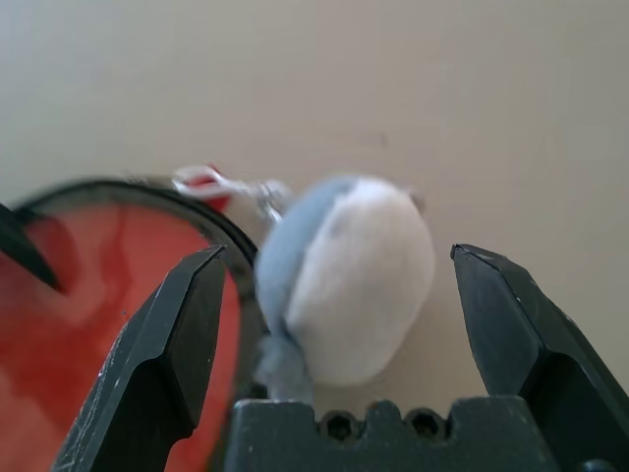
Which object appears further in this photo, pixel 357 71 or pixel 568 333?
pixel 357 71

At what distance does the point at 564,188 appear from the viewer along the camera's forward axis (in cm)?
22.6

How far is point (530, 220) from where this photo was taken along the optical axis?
21.3 cm

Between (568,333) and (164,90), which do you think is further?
(164,90)

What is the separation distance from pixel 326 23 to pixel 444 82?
0.335ft

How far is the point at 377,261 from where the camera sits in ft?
0.413

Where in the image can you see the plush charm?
(364, 275)

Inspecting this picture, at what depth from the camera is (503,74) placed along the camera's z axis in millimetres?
274

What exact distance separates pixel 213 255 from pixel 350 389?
0.320ft

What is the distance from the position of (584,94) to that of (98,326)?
1.092ft

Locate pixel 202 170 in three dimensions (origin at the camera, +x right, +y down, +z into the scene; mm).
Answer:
(-61, -37, 222)

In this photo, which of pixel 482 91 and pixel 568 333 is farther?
pixel 482 91

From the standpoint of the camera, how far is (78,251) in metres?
0.189

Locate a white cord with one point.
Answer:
(229, 184)

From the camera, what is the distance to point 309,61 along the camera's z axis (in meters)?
0.272

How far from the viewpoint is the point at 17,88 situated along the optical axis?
0.249 metres

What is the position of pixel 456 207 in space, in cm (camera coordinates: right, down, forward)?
(8.2, -1.5, 21.6)

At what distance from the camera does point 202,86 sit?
256mm

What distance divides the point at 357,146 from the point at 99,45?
19.9cm
